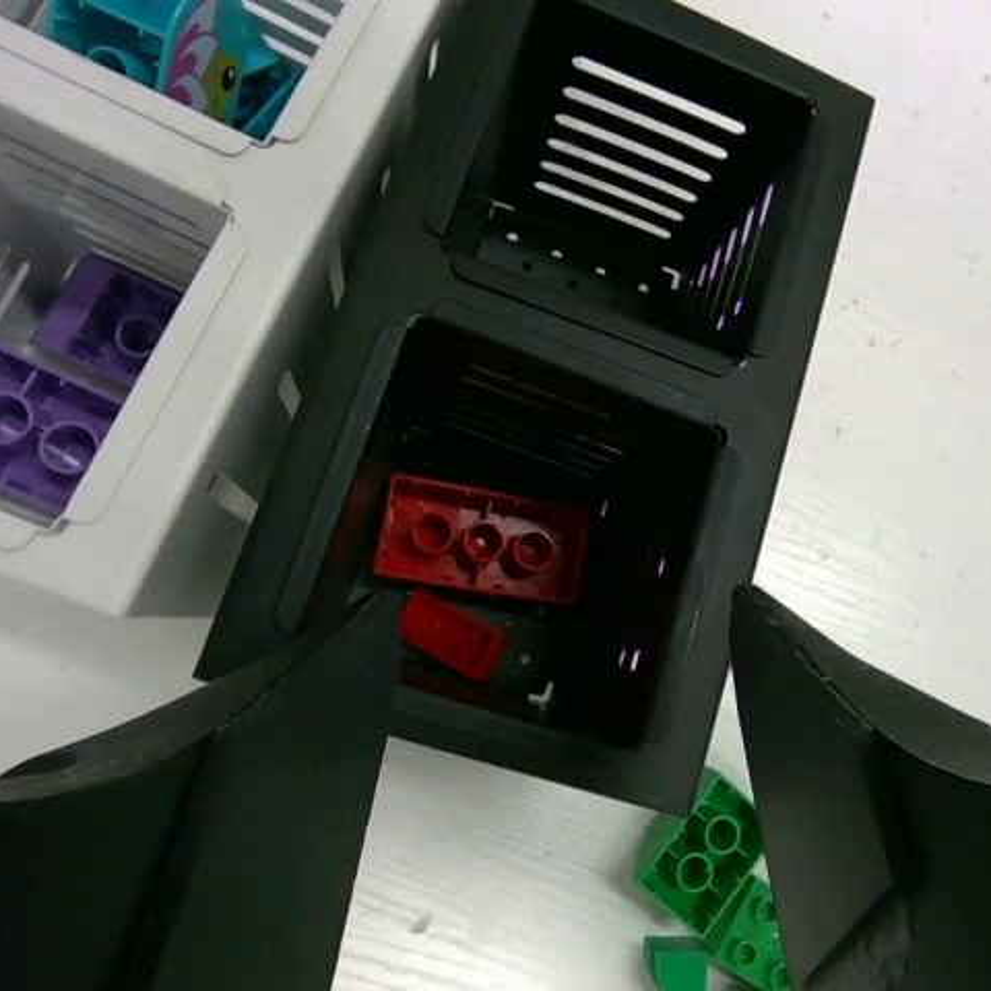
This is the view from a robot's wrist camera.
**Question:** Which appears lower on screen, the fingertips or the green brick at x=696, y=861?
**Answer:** the green brick at x=696, y=861

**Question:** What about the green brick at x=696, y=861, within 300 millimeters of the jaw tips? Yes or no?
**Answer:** yes

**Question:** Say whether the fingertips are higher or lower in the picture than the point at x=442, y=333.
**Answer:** lower

